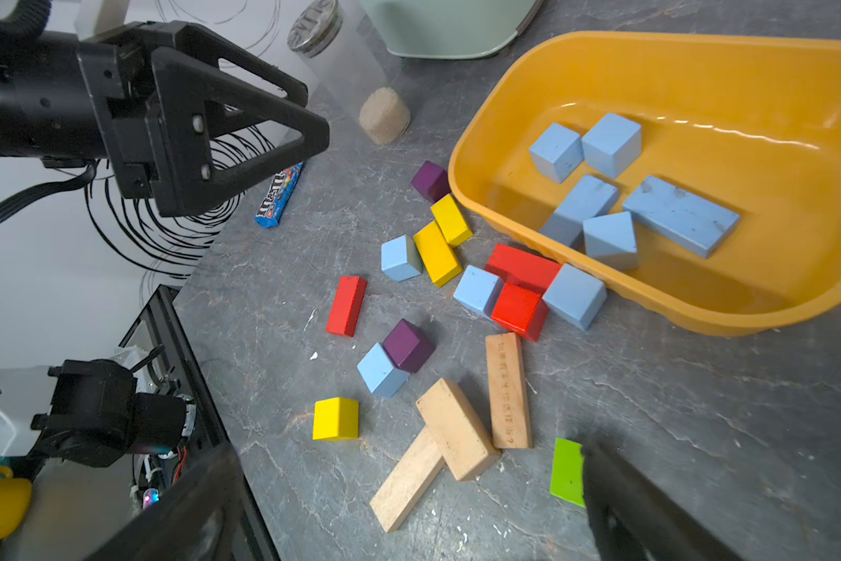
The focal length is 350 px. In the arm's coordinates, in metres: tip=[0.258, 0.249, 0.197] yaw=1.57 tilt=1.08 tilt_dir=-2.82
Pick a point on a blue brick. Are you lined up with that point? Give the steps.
Blue brick: at (575, 293)
Spot straight below the gripper: (553, 473)
Error right in the image ≈ 0.040 m
Error up in the image ≈ 0.100 m
Image right, in the arm's axes = (cos(yaw), sin(yaw)) = (cos(1.57), sin(1.57)) = (0.001, 1.000)
Image up, in the arm's axes = (-sin(yaw), cos(yaw)) = (-1.000, 0.001)
Move = error right × image right + error up × image up = 0.040 × (0.001, 1.000) + 0.100 × (-1.000, 0.001) = (-0.100, 0.040) m
New position = tip + move = (0.258, 0.249) + (-0.100, 0.040) = (0.158, 0.289) m
Length of the move = √((-0.100)² + 0.040²) = 0.108 m
Lined up (within 0.02 m)? 0.108 ≥ 0.02, so no
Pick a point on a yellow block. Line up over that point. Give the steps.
Yellow block: at (439, 258)
Spot straight below the gripper: (553, 473)
Error right in the image ≈ -0.070 m
Error up in the image ≈ 0.166 m
Image right, in the arm's axes = (cos(yaw), sin(yaw)) = (cos(1.57), sin(1.57)) = (0.001, 1.000)
Image up, in the arm's axes = (-sin(yaw), cos(yaw)) = (-1.000, 0.001)
Move = error right × image right + error up × image up = -0.070 × (0.001, 1.000) + 0.166 × (-1.000, 0.001) = (-0.166, -0.070) m
New position = tip + move = (0.258, 0.249) + (-0.166, -0.070) = (0.092, 0.179) m
Length of the move = √((-0.166)² + (-0.070)²) = 0.180 m
Lined up before moving (within 0.02 m)? 0.180 ≥ 0.02, so no
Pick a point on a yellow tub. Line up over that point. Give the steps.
Yellow tub: at (782, 125)
Spot straight below the gripper: (553, 473)
Error right in the image ≈ 0.185 m
Error up in the image ≈ 0.185 m
Image right, in the arm's axes = (cos(yaw), sin(yaw)) = (cos(1.57), sin(1.57)) = (0.001, 1.000)
Image up, in the arm's axes = (-sin(yaw), cos(yaw)) = (-1.000, 0.001)
Move = error right × image right + error up × image up = 0.185 × (0.001, 1.000) + 0.185 × (-1.000, 0.001) = (-0.185, 0.185) m
New position = tip + move = (0.258, 0.249) + (-0.185, 0.185) = (0.073, 0.434) m
Length of the move = √((-0.185)² + 0.185²) = 0.262 m
Lined up before moving (within 0.02 m)? 0.262 ≥ 0.02, so no
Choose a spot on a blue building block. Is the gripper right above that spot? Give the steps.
Blue building block: at (684, 216)
Spot straight below the gripper: (553, 473)
Error right in the image ≈ 0.116 m
Error up in the image ≈ 0.139 m
Image right, in the arm's axes = (cos(yaw), sin(yaw)) = (cos(1.57), sin(1.57)) = (0.001, 1.000)
Image up, in the arm's axes = (-sin(yaw), cos(yaw)) = (-1.000, 0.001)
Move = error right × image right + error up × image up = 0.116 × (0.001, 1.000) + 0.139 × (-1.000, 0.001) = (-0.139, 0.116) m
New position = tip + move = (0.258, 0.249) + (-0.139, 0.116) = (0.119, 0.365) m
Length of the move = √((-0.139)² + 0.116²) = 0.181 m
Lined up (within 0.02 m)? 0.181 ≥ 0.02, so no
